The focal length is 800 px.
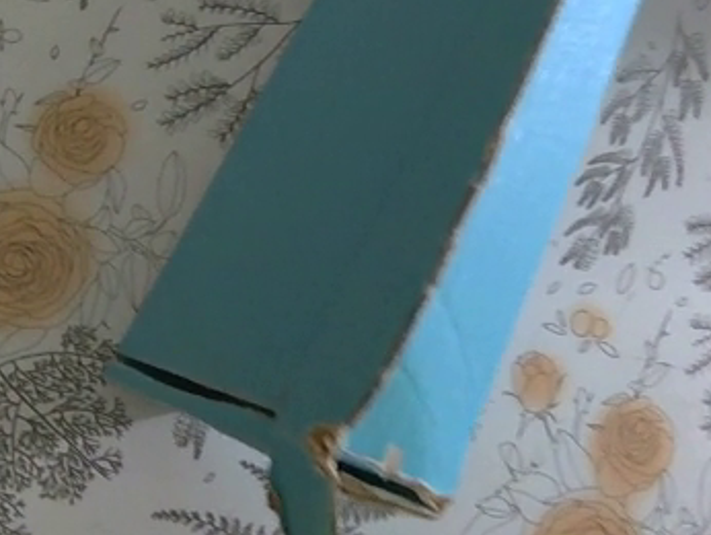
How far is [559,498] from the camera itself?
24.9 centimetres

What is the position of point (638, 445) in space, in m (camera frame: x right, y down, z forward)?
(0.092, 0.058, 0.257)

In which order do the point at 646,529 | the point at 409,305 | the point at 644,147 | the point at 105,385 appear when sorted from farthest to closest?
the point at 644,147 → the point at 646,529 → the point at 105,385 → the point at 409,305

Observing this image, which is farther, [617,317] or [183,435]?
[617,317]

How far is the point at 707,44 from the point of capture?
29.6 centimetres

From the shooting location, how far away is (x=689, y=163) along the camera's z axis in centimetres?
28.4

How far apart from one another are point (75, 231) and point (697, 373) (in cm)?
20.6

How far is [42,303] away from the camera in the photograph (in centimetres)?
23.3

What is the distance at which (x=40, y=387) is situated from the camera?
0.227 m

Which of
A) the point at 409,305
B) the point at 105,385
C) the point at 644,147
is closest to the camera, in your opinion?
the point at 409,305

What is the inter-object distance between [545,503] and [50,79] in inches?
7.92

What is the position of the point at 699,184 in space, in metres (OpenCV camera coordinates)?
(0.123, -0.030, 0.283)

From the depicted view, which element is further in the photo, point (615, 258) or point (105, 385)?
point (615, 258)

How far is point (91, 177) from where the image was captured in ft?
0.797

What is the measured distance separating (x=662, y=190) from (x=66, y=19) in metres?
0.206

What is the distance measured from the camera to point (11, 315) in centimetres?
23.0

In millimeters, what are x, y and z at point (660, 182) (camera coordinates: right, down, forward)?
(108, -30, 280)

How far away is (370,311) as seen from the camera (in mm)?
116

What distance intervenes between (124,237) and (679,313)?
18.4 cm

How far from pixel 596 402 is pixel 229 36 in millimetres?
168

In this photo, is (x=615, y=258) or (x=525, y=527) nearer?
(x=525, y=527)

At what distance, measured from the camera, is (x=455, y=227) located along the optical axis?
112 millimetres

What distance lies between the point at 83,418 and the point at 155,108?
9.6cm
